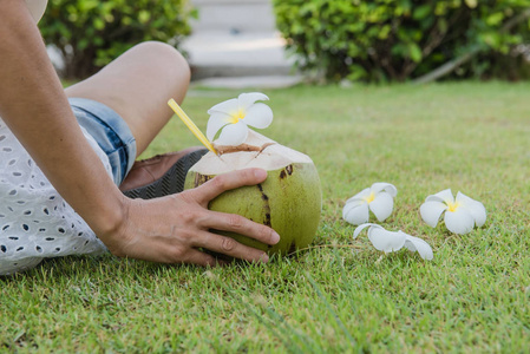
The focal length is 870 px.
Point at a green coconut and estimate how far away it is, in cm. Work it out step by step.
Location: (268, 196)
Opposite edges: (208, 152), (318, 224)
Size in the image = sqrt((318 - 208)^2 + (224 - 152)^2) = 131 px
Physical size: about 13.5 cm
Depth = focal length * physical size / size in the image = 870 * 13.5 / 131 = 89.7 cm
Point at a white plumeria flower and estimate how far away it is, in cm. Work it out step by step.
Location: (394, 241)
Opposite edges: (355, 229), (431, 251)
Size in the image = sqrt((431 - 355)^2 + (251 - 229)^2) = 79 px
Physical size: about 8.2 cm
Depth = focal length * physical size / size in the image = 870 * 8.2 / 79 = 90.3 cm
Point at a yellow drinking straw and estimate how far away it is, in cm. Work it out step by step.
Location: (190, 125)
Opposite edges: (169, 100), (216, 153)
Size in the image = sqrt((216 - 169)^2 + (153 - 100)^2) = 71 px
Physical size: about 7.8 cm
Depth = focal length * physical size / size in the image = 870 * 7.8 / 71 = 95.6 cm
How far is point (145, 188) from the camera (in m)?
1.062
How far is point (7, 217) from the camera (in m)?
0.861
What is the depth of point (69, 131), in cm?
78.9
